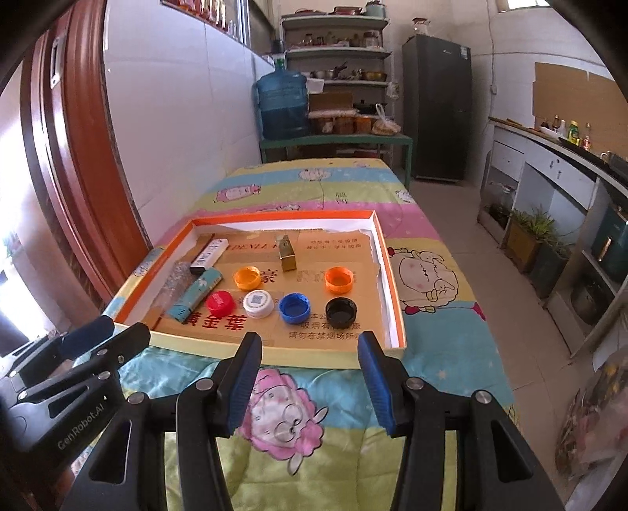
Operator: Which direction, left or right as seen in the image, should the red cap at [221, 304] be nudged to get it farther from the black cap at [341, 311]?
Robot: left
Operator: Seen from the camera, does reaching the red cap at [221, 304] from its left put the hand between the black cap at [341, 311] and the red cap at [221, 304]?
Robot: no
